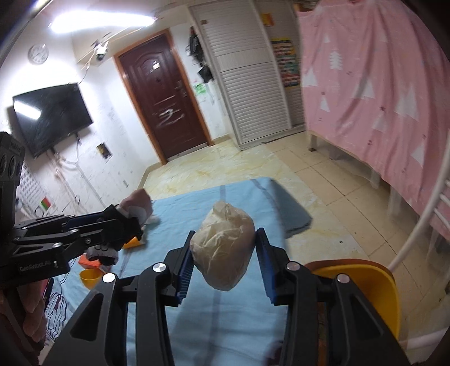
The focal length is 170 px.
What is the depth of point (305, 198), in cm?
122.2
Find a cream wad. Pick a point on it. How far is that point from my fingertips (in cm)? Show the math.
Where the fingertips would meet: pixel (227, 239), depth ≈ 12.9 cm
Cream wad: pixel (224, 248), depth ≈ 8.6 cm
Ahead = object depth - fingertip depth = 8.6 - 12.9 = -4.3 cm
Right of the fingertips ≈ -0.2 cm
Down from the fingertips ≈ -0.8 cm
Total distance = √(ahead² + right² + down²) = √((-4.3)² + (-0.2)² + (-0.8)²) = 4.4 cm
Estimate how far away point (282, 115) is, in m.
1.99
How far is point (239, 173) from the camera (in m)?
1.79
